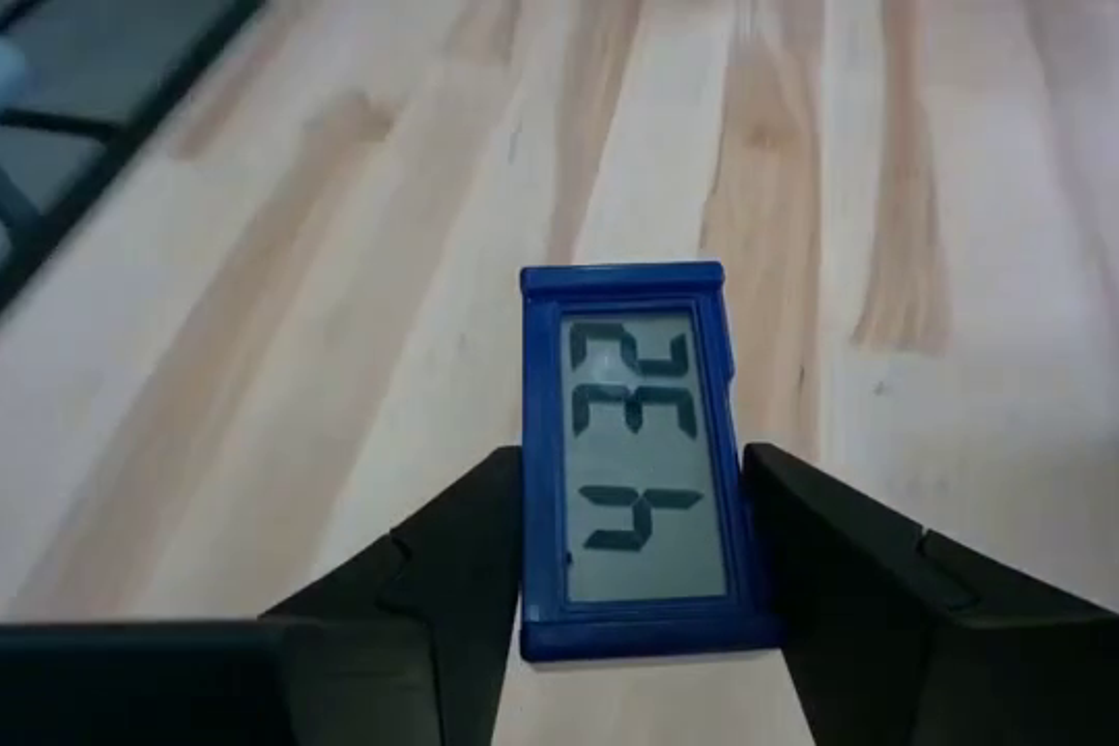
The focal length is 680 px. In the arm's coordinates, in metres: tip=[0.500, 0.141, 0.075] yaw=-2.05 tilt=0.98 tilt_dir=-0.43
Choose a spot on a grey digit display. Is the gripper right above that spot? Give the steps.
Grey digit display: pixel (641, 494)
Where the gripper would land: (651, 487)
Offset right in the image ~ -0.002 m
Offset up in the image ~ -0.007 m
Image right, in the arm's axes = (cos(yaw), sin(yaw)) = (cos(-2.05), sin(-2.05)) = (-0.461, -0.887)
Image up, in the arm's axes = (-sin(yaw), cos(yaw)) = (0.887, -0.461)
Move = offset right * image right + offset up * image up = -0.002 * (-0.461, -0.887) + (-0.007) * (0.887, -0.461) = (-0.005, 0.005) m
New position = tip + move = (0.500, 0.141) + (-0.005, 0.005) = (0.495, 0.146) m
Distance to move = sqrt((-0.005)**2 + 0.005**2) = 0.007 m
Lined up (within 0.02 m)? 0.007 < 0.02, so yes
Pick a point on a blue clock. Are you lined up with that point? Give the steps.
Blue clock: pixel (641, 556)
Where the gripper would land: (651, 487)
Offset right in the image ~ -0.002 m
Offset up in the image ~ -0.016 m
Image right, in the arm's axes = (cos(yaw), sin(yaw)) = (cos(-2.05), sin(-2.05)) = (-0.461, -0.887)
Image up, in the arm's axes = (-sin(yaw), cos(yaw)) = (0.887, -0.461)
Move = offset right * image right + offset up * image up = -0.002 * (-0.461, -0.887) + (-0.016) * (0.887, -0.461) = (-0.013, 0.009) m
New position = tip + move = (0.500, 0.141) + (-0.013, 0.009) = (0.487, 0.150) m
Distance to move = sqrt((-0.013)**2 + 0.009**2) = 0.016 m
Lined up (within 0.02 m)? 0.016 < 0.02, so yes
